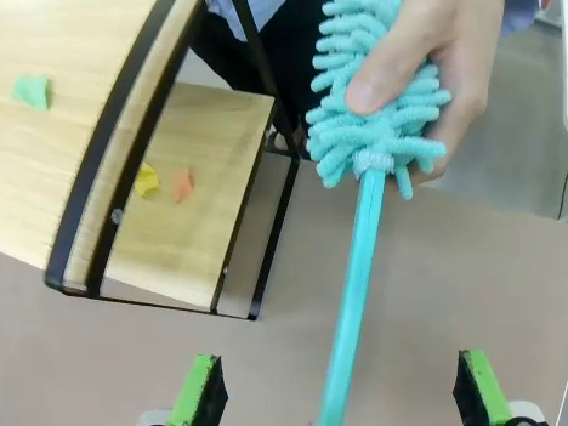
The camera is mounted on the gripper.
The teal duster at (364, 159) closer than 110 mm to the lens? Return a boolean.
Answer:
False
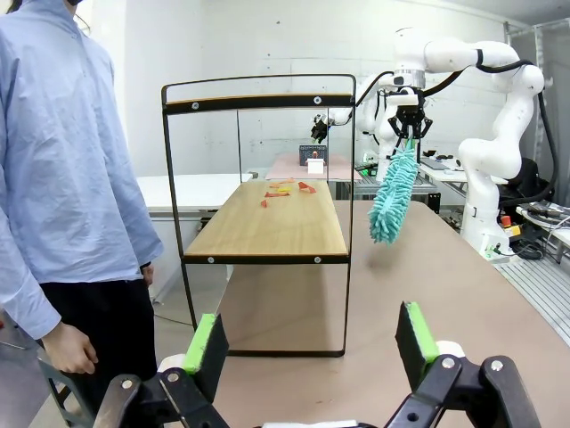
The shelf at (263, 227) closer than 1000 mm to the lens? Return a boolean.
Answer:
True
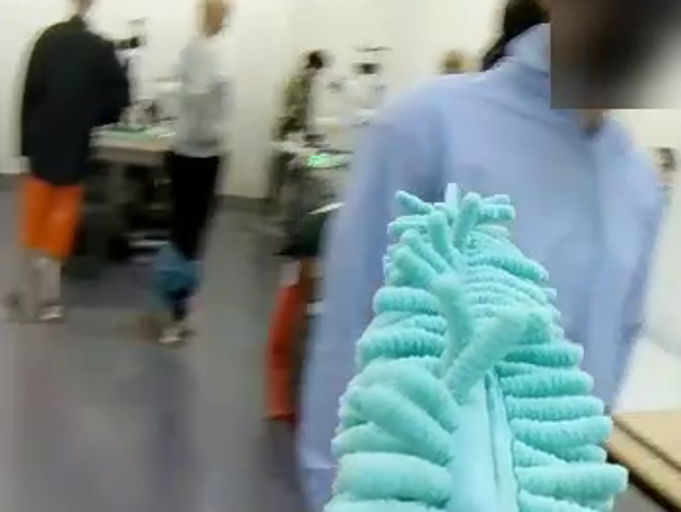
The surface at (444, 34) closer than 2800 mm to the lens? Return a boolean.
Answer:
False
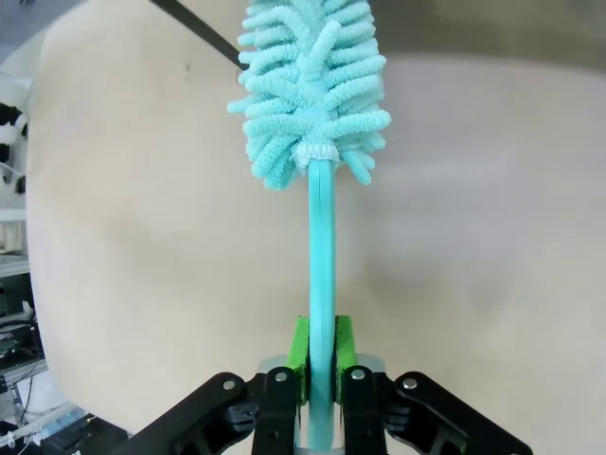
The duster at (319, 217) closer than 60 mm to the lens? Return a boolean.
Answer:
False
